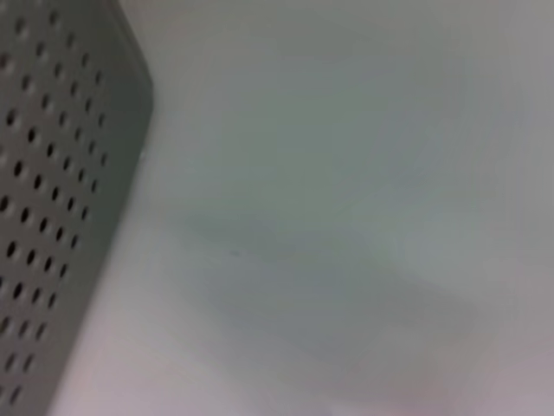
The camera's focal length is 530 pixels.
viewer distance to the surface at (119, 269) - 21.3 cm
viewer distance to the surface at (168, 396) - 19.8 cm
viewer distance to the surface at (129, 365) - 20.2 cm
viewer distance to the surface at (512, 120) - 21.7 cm
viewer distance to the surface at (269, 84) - 23.1 cm
